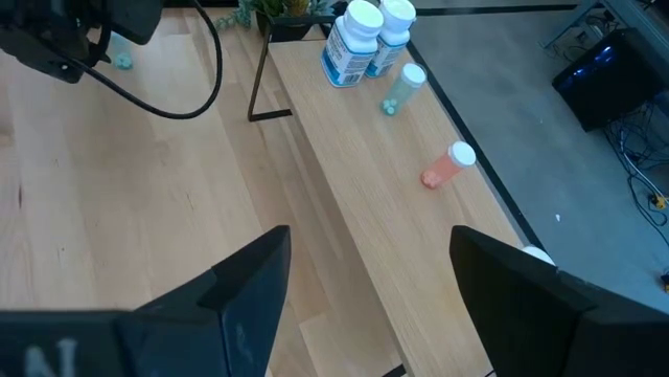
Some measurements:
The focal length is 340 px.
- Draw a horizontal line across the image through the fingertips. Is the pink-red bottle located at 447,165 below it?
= no
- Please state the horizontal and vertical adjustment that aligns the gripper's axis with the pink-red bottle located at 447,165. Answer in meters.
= right by 0.104, down by 0.046
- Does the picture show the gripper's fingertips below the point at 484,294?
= no
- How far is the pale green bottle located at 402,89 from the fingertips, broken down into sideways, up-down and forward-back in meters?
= right by 0.064, up by 0.023, forward by 0.280
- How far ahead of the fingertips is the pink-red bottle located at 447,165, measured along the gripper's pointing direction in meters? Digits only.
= 0.226
